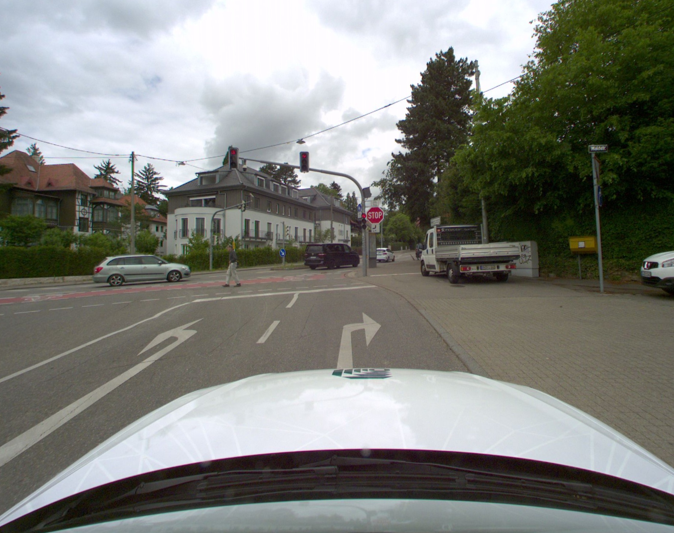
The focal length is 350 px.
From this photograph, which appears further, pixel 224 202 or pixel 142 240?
pixel 224 202

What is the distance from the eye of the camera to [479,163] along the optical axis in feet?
42.1

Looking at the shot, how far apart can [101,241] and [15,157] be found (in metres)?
25.1

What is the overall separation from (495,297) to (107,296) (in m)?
12.4

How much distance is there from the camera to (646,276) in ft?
26.2

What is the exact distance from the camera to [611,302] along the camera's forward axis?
24.0 ft

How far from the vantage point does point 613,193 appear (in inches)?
401

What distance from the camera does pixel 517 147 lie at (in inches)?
470

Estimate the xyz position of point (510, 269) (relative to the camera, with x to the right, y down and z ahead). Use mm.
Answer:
(6029, 108, 11943)

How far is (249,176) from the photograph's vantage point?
1896 inches

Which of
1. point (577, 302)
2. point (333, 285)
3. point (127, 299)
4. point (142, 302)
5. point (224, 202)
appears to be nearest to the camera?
point (577, 302)

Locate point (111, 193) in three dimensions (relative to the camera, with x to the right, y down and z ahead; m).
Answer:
(-33.75, -10.93, 54.23)

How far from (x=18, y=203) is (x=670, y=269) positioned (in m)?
62.0

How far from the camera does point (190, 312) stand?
27.9 ft

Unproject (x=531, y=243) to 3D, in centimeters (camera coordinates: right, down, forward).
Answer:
(769, -90, 1347)

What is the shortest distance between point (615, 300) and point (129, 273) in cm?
1877

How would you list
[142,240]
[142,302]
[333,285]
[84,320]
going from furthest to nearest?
[142,240] → [333,285] → [142,302] → [84,320]

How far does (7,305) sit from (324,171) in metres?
12.6

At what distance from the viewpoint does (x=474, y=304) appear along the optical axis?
7.94 meters

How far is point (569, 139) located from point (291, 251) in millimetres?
34665

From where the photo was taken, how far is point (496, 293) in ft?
30.4

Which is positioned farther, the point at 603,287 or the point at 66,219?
the point at 66,219

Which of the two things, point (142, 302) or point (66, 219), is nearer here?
point (142, 302)
